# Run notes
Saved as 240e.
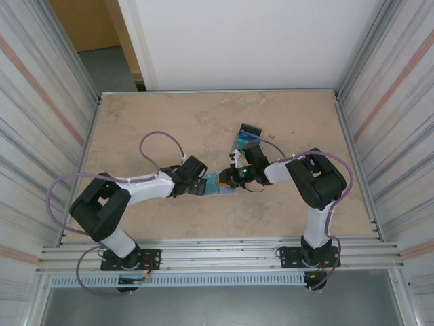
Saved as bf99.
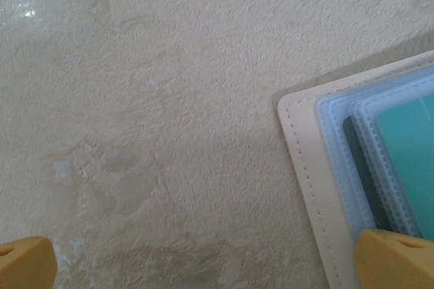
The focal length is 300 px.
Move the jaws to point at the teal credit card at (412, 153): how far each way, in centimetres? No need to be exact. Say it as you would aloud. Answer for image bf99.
six centimetres right and three centimetres up
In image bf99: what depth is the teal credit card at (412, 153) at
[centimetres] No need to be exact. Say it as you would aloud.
eight centimetres
